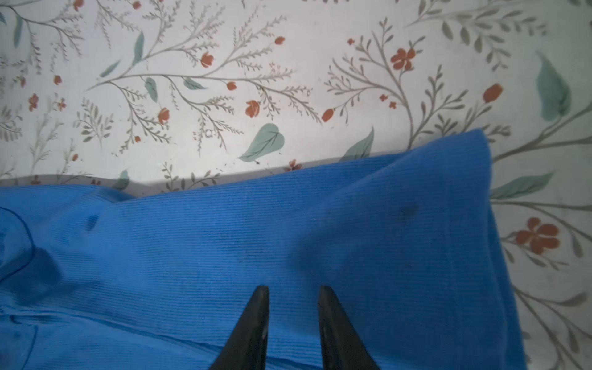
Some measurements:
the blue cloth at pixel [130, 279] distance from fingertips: 13 cm
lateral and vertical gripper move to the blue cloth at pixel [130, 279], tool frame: left: 11 cm, down: 4 cm
